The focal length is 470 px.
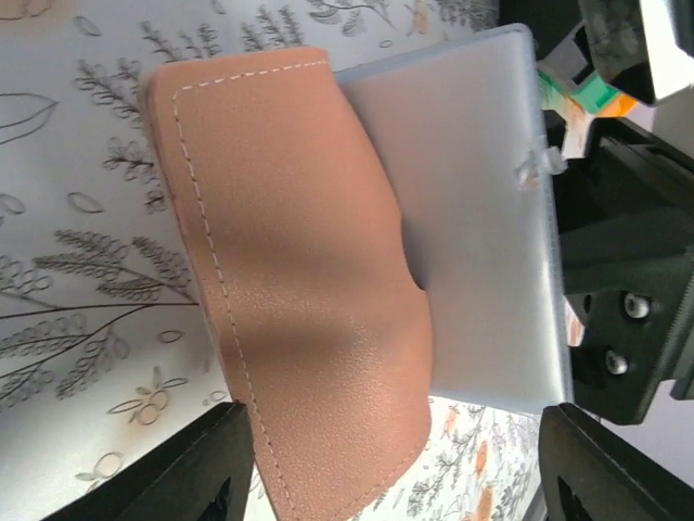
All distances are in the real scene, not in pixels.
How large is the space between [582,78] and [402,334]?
34.0cm

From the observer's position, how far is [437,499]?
0.253 meters

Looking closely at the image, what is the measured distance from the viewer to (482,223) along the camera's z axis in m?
0.113

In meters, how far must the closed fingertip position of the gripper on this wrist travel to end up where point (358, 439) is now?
0.021

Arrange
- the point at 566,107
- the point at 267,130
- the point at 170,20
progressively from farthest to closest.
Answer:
the point at 566,107, the point at 170,20, the point at 267,130

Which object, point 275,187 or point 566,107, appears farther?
point 566,107

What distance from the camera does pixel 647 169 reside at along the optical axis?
137 mm

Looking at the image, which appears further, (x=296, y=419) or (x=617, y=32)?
(x=617, y=32)

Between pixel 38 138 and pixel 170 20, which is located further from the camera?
pixel 170 20

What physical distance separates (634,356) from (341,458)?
0.085 m

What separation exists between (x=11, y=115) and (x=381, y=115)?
74 millimetres

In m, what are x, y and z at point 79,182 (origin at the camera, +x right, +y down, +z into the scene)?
(-0.056, -0.016, 0.103)

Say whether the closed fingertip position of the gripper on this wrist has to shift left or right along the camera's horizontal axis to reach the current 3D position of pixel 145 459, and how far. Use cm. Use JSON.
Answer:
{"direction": "left", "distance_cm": 3.9}

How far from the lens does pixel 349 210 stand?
106 millimetres

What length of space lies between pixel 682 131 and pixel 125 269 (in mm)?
174

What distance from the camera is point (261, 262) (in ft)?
0.322

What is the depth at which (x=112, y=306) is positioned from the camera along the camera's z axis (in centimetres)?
10.9

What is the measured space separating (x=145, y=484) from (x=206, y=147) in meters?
0.058

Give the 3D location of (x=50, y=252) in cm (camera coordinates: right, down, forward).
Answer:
(-5.9, -0.2, 9.9)

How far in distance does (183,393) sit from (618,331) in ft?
0.391

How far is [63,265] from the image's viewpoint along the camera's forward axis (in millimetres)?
101

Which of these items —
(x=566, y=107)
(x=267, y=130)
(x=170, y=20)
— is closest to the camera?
(x=267, y=130)

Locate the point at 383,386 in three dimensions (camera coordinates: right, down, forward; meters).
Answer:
(0.009, 0.031, 0.114)

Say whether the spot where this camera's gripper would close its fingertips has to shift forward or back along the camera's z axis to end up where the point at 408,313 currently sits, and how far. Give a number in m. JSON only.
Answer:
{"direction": "forward", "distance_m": 0.025}

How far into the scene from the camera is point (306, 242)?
0.334 ft

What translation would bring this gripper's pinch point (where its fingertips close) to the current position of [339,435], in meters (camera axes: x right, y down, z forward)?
(-0.012, 0.007, 0.016)

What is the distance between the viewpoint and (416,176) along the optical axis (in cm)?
11.6
